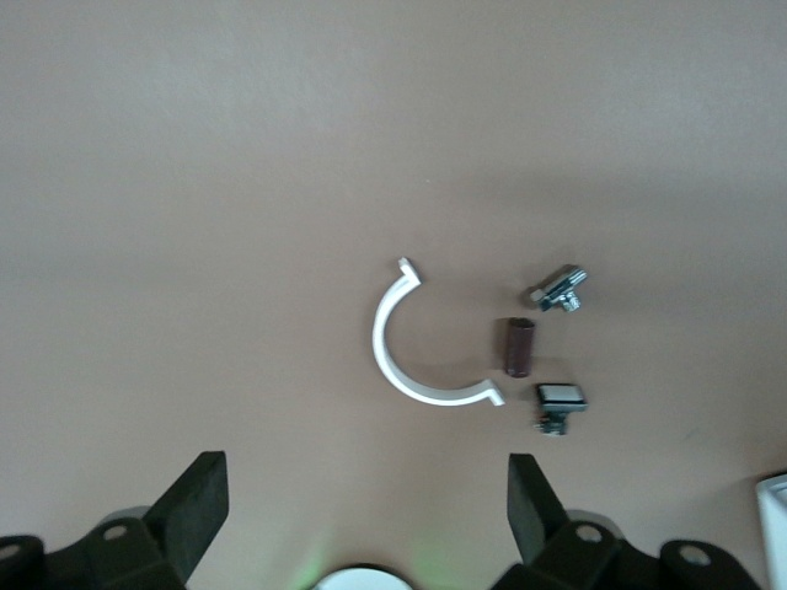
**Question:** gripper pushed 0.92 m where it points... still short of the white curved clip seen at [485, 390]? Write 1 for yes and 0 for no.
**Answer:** 0

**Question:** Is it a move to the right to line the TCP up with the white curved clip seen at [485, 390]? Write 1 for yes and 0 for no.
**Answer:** 1

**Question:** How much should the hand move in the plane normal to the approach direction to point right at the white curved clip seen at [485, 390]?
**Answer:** 0.109 m to the right, 0.072 m down

